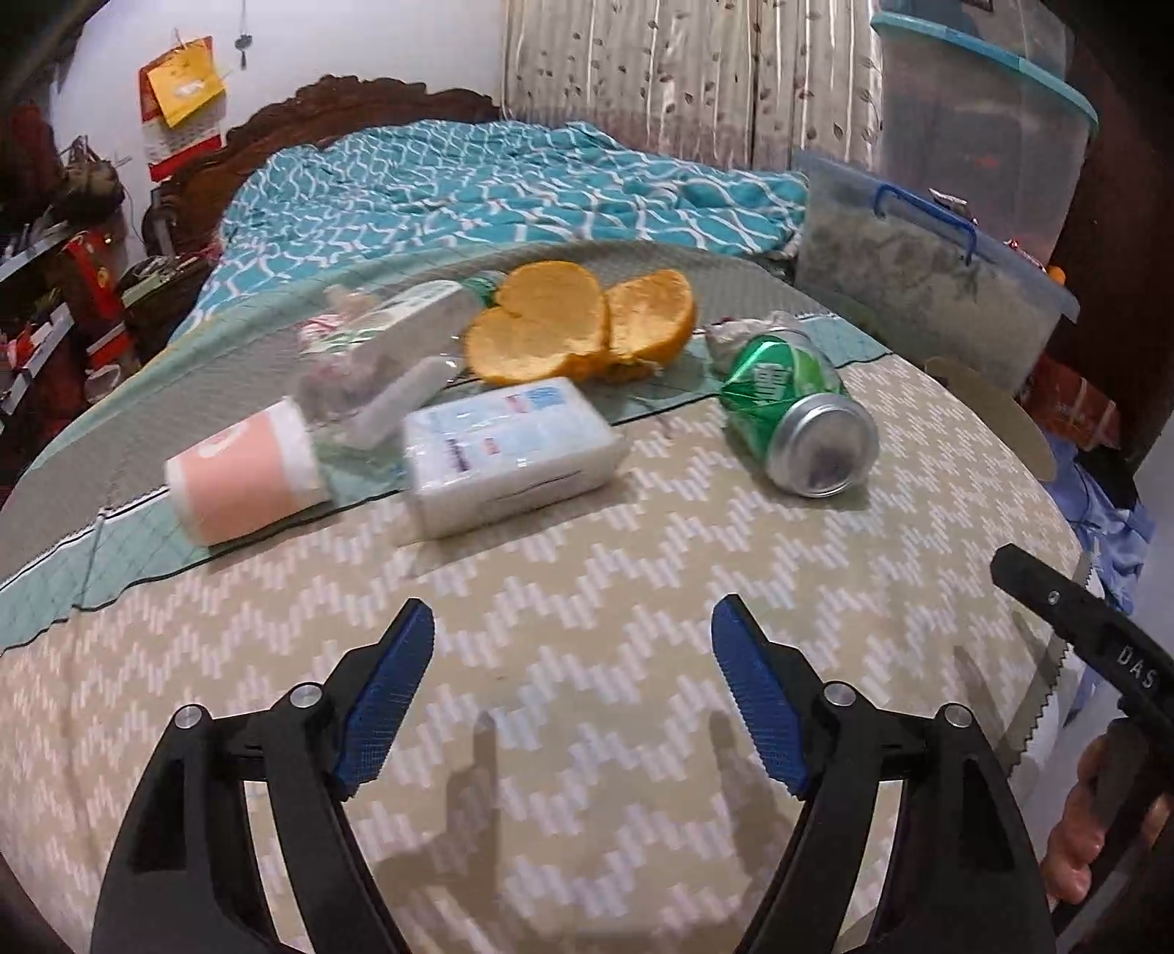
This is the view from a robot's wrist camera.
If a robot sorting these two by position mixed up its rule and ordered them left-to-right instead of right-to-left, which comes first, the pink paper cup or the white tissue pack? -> the pink paper cup
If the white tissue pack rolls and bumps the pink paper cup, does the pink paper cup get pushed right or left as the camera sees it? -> left
